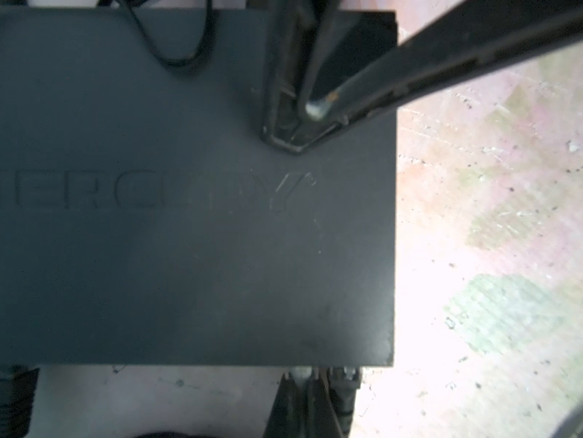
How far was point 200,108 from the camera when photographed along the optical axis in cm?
8.4

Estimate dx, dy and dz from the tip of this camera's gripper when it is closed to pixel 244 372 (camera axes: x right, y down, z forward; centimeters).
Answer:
(-2.2, 0.1, 0.6)

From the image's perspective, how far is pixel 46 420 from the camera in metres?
0.097

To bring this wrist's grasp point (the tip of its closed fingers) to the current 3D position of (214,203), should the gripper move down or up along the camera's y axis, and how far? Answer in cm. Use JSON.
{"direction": "up", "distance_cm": 6.1}

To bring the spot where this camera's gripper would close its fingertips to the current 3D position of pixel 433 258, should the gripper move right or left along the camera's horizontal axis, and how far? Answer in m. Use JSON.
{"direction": "right", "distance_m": 0.057}

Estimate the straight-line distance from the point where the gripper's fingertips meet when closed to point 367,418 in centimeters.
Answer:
3.6

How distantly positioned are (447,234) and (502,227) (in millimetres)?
24

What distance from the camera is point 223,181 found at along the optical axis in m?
0.083

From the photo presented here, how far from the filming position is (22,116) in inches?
3.39

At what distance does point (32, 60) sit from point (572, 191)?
20.8 cm

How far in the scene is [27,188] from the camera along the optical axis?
0.277ft

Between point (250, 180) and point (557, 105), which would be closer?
point (250, 180)

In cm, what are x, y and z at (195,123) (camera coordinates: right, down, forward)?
(-3.1, -2.9, 8.4)

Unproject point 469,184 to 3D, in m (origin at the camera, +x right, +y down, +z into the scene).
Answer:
(0.076, -0.013, 0.103)

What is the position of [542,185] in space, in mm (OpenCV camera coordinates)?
(107, -13, 102)

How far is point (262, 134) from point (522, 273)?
11.9cm

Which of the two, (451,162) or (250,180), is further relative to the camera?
(451,162)

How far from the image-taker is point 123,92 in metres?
0.085

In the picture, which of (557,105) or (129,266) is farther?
(557,105)

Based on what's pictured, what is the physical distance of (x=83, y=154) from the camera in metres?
0.085

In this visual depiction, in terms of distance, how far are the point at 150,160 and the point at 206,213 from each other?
25 millimetres

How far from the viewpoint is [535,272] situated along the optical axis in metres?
0.099

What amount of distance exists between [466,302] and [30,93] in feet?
0.575

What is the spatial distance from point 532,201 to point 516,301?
4.0 centimetres

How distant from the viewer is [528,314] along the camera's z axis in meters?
0.098
